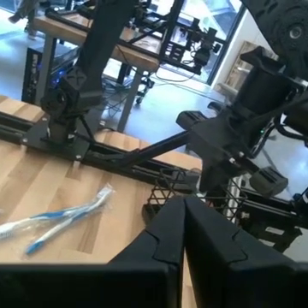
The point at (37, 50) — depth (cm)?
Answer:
It's about 227.2 cm away.
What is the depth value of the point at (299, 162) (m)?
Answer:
Its depth is about 3.506 m.
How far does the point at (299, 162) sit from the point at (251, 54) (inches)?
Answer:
It's about 142.6 in.
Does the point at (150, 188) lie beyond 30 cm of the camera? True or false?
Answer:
true
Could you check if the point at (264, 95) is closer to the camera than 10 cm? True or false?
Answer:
false
